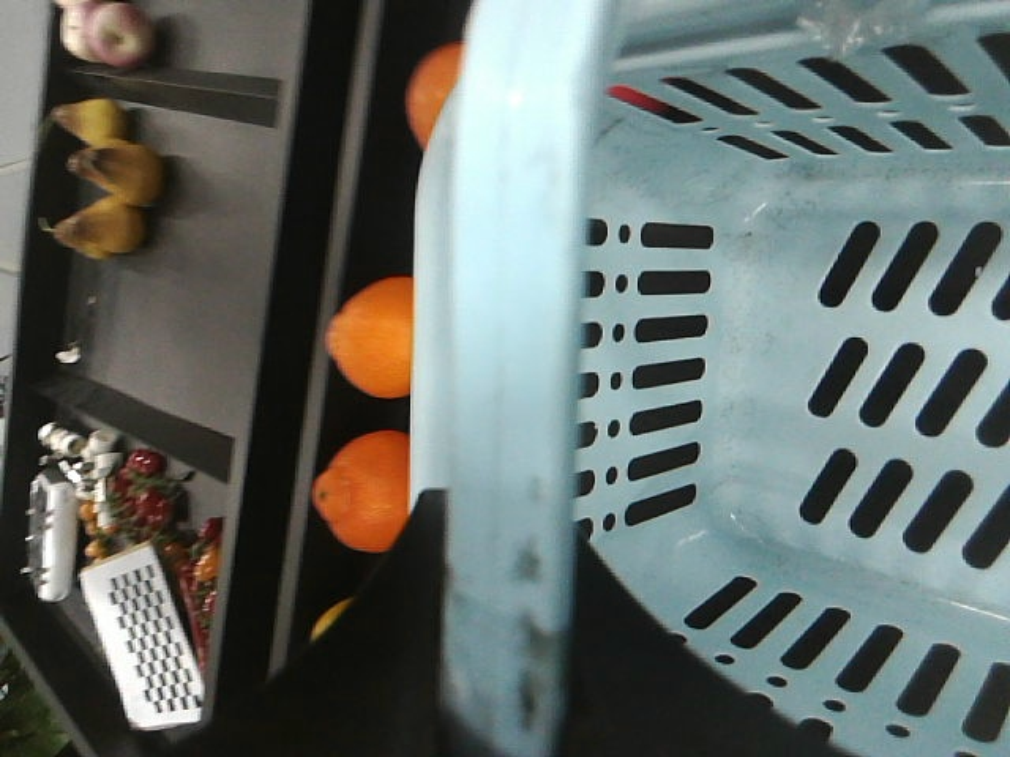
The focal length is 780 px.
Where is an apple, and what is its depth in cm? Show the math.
Position in the image: (117, 30)
Edge pixels: (86, 34), (153, 34)
Size in pixels = 153 - 86 = 67 px
Real size ≈ 8.3 cm
Distance = focal length * real size / size in pixels = 780 * 8.3 / 67 = 96.6 cm
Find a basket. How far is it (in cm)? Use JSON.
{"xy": [751, 243], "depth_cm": 29.4}
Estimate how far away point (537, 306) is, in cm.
7.6
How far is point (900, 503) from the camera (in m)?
0.272
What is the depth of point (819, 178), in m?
0.274
